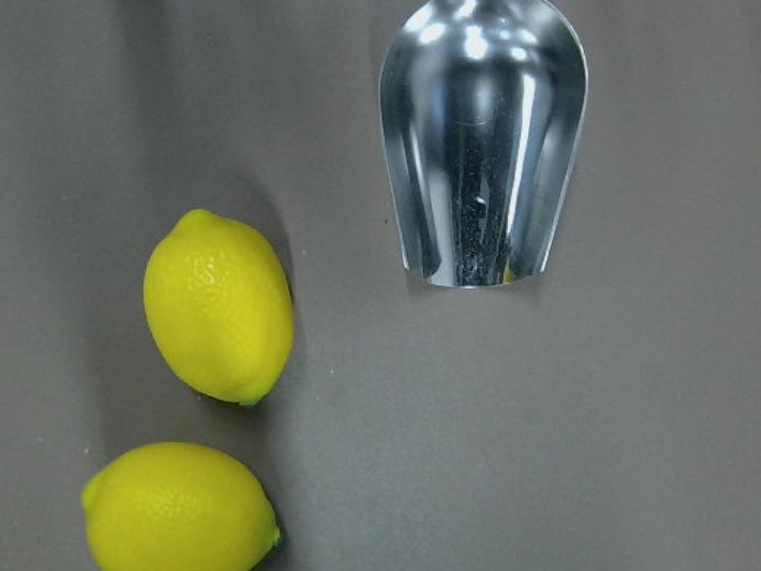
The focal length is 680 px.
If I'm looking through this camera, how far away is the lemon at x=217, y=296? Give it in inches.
11.5
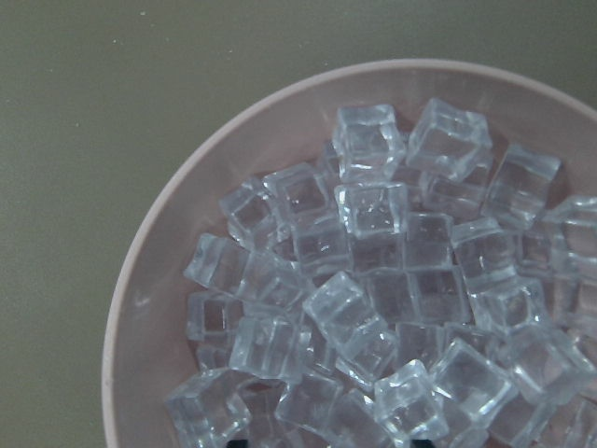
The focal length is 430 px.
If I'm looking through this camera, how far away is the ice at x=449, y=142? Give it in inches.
6.5
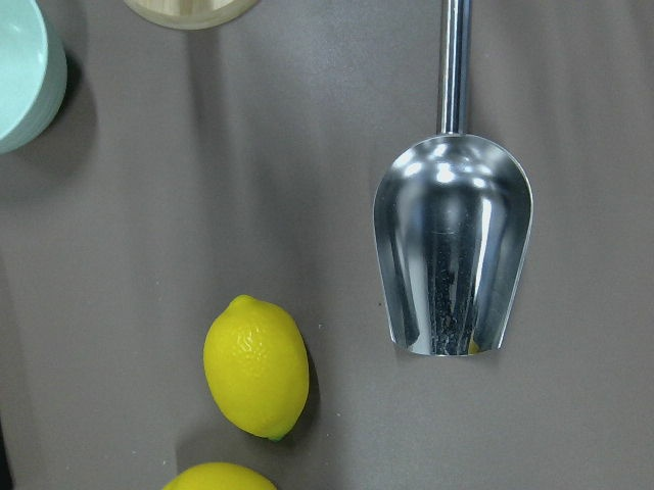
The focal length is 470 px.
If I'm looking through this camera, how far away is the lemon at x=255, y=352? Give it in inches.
11.1
